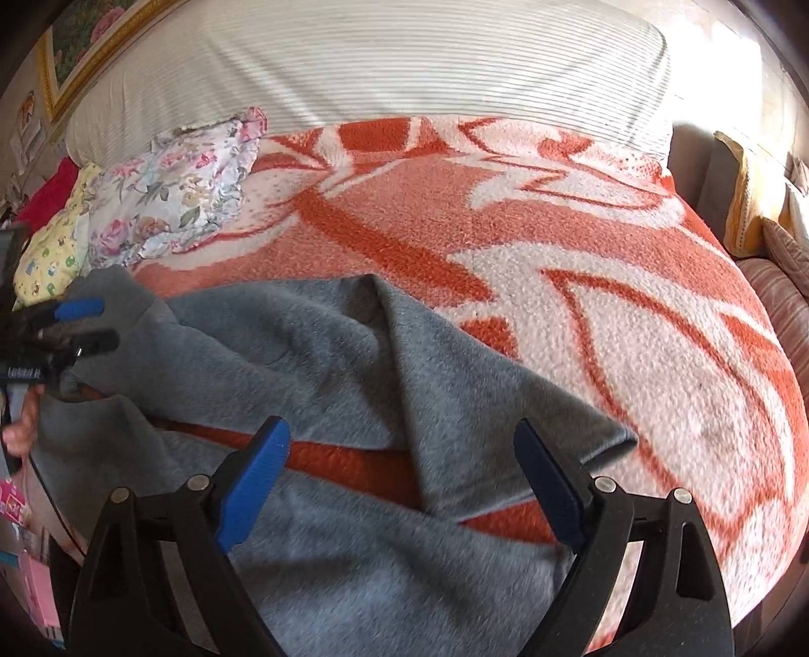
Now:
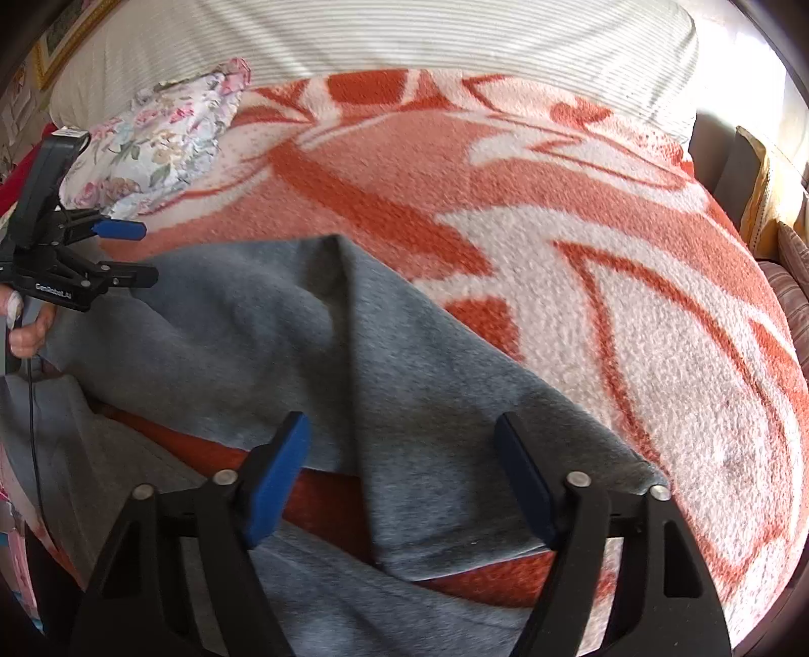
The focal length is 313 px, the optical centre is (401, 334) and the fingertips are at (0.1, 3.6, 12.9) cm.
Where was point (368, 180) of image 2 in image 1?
[388, 227]
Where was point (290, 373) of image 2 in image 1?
[347, 381]
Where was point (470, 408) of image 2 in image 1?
[484, 394]
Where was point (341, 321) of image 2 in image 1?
[384, 340]
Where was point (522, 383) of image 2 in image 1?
[520, 375]
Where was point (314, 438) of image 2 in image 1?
[371, 427]
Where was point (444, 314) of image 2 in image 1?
[460, 331]
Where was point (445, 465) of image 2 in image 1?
[469, 434]
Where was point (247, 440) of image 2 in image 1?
[316, 433]
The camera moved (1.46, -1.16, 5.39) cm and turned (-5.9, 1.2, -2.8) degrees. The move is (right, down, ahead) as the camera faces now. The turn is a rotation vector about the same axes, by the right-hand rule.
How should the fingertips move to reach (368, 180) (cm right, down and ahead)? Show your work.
Match in image 1: (388, 227)
Lens distortion: too large to triangulate
Depth by eye ≈ 24.0 cm
Right of the camera ≈ -2.8 cm
Down from the camera ≈ -13.0 cm
From the fingertips = (right, down, depth) - fingertips = (-2.8, -13.0, 24.0) - (0.1, 3.6, 12.9) = (-2.9, -16.6, 11.1) cm
Is that point where the fingertips would close? no
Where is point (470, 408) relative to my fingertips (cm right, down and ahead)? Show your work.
Match in image 1: (484, 394)
Lens distortion: small
Corrected for the turn = (484, 394) rotated by (5.9, -1.2, 2.8) degrees = (474, 365)
Disparity in y = 365 - 408 = -43 px
Pixels from centre = 365 - 334 = 31 px
Depth = (focal length · move down - pixels from centre · move ahead) / disparity = (313 · (-1.16) - 31 · 5.39) / (-43) = (-363.08 - 167.09) / (-43) = -530.17 / (-43) = 12.3 cm
Right of the camera = (x - centre x) · depth / focal length = (470 - 401) · 12.3 / 313 = 2.7 cm
Down from the camera = (y - centre y) · depth / focal length = (408 - 334) · 12.3 / 313 = 2.9 cm
From the fingertips = (right, down, depth) - fingertips = (2.7, 2.9, 12.3) - (0.1, 3.6, 12.9) = (2.6, -0.7, -0.6) cm
Is that point where the fingertips would close? maybe
